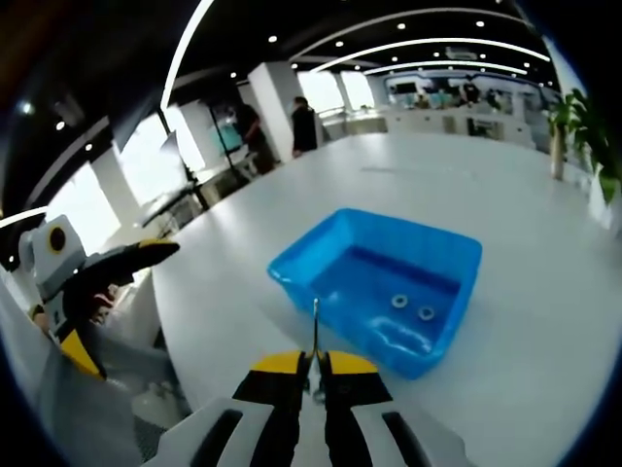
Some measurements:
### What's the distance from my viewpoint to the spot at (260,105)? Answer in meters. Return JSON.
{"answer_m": 3.391}

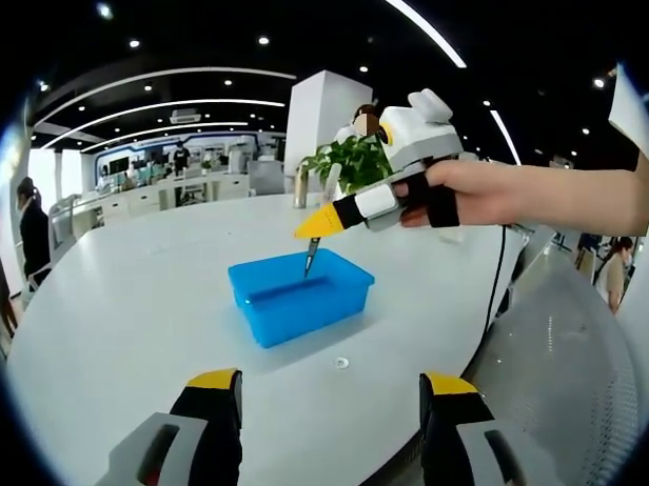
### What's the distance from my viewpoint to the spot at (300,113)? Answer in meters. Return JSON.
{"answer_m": 2.943}

